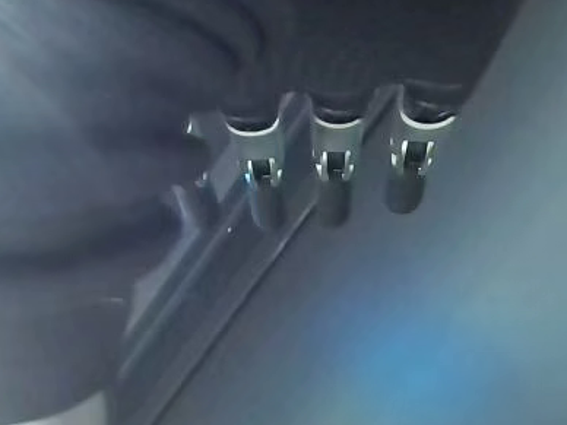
- the surface at column 320, row 143/the surface at column 436, row 116 closer to camera: surface at column 436, row 116
- the surface at column 345, row 136 z distance from camera (cm): 15.2
- the surface at column 54, row 205 camera depth (cm): 5.3
- d(the surface at column 54, row 205, the surface at column 345, row 136) (cm): 11.2
- how much farther the surface at column 395, row 170 is than the surface at column 2, row 265 (cm): 10.4
- measured distance the surface at column 10, row 94 to the surface at column 395, row 170 (cm): 12.6
- measured depth of the surface at column 10, row 94 (cm): 4.7
